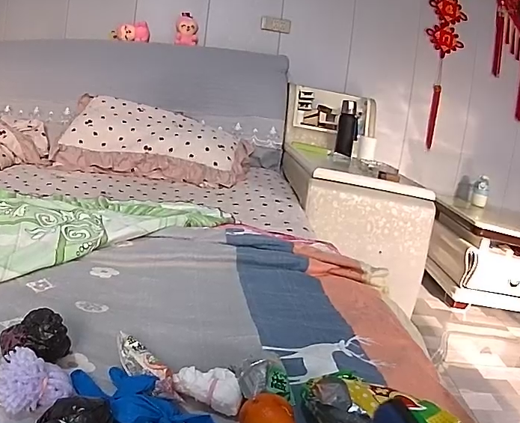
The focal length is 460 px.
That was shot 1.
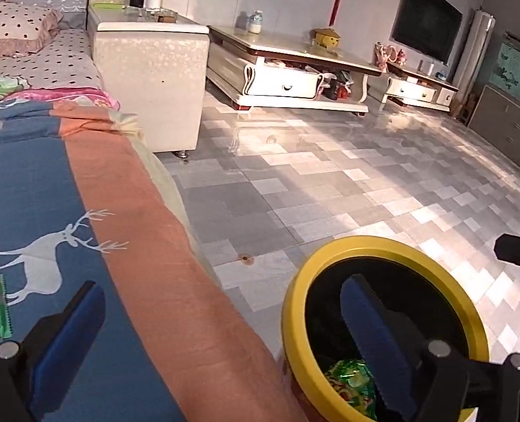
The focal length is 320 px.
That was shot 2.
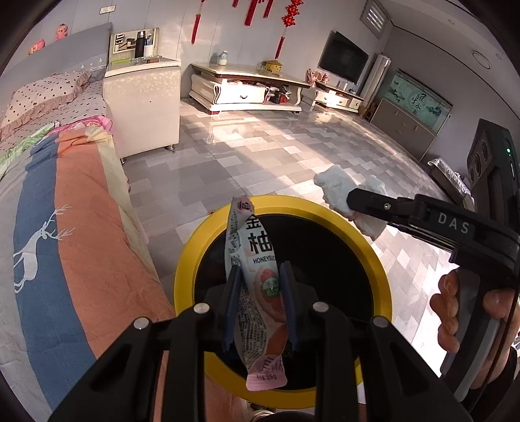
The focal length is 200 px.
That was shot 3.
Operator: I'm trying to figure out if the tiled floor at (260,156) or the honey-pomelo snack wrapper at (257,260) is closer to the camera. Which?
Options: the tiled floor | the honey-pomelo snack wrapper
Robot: the honey-pomelo snack wrapper
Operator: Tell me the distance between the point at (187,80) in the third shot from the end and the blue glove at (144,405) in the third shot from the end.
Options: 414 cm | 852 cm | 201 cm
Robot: 201 cm
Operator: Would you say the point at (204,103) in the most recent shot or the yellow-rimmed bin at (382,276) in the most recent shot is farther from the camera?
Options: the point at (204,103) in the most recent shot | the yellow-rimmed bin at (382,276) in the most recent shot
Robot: the point at (204,103) in the most recent shot
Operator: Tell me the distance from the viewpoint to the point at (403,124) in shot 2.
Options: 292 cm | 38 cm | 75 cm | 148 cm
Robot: 292 cm
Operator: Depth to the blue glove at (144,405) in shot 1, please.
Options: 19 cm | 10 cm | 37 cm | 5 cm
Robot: 37 cm
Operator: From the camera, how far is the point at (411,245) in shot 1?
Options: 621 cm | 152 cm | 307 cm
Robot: 152 cm
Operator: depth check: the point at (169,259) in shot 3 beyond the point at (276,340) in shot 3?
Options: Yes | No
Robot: Yes
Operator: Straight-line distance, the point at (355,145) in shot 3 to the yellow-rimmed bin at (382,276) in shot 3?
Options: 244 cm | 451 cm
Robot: 244 cm
